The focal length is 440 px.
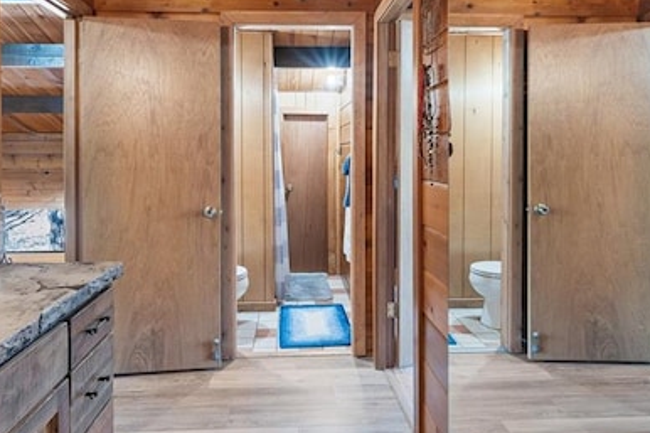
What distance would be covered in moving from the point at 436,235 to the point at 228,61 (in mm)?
1684

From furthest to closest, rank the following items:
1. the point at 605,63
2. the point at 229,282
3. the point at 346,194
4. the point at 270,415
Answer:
the point at 346,194, the point at 229,282, the point at 270,415, the point at 605,63

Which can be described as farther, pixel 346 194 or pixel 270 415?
pixel 346 194

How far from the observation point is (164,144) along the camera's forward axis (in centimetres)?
246

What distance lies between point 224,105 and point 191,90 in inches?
8.7

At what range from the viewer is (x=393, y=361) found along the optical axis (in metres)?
2.70

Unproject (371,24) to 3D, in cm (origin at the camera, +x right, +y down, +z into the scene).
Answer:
(28, -118, 256)

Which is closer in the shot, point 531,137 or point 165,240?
point 531,137

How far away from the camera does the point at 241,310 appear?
3.69 metres

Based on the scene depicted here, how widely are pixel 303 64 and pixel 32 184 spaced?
3035 mm

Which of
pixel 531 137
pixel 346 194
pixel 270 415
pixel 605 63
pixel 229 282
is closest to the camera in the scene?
pixel 605 63

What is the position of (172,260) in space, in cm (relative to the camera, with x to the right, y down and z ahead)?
(-89, 24, 256)

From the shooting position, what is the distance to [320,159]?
16.3 ft

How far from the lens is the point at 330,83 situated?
4.59 m

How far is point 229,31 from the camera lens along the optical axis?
99.0 inches

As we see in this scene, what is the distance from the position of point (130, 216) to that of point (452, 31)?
6.55 ft

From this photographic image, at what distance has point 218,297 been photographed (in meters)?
2.63

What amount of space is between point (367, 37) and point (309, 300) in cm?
232

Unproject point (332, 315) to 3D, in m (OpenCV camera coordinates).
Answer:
(0.05, 0.76, 3.58)

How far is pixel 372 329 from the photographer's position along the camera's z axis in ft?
9.22

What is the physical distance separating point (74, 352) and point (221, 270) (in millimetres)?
1394

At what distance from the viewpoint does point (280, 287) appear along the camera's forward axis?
151 inches

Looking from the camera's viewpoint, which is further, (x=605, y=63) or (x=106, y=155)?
(x=106, y=155)
